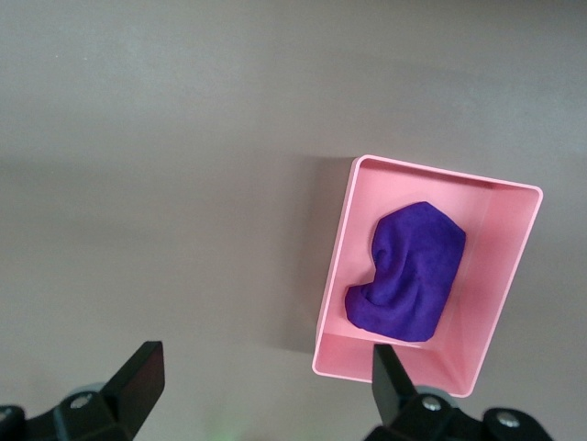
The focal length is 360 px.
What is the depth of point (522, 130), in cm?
52.1
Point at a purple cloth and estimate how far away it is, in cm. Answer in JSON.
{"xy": [418, 245], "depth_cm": 55.9}
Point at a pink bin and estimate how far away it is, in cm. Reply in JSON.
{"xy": [496, 210], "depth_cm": 53.0}
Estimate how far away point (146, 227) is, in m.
0.569
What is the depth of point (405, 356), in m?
0.598
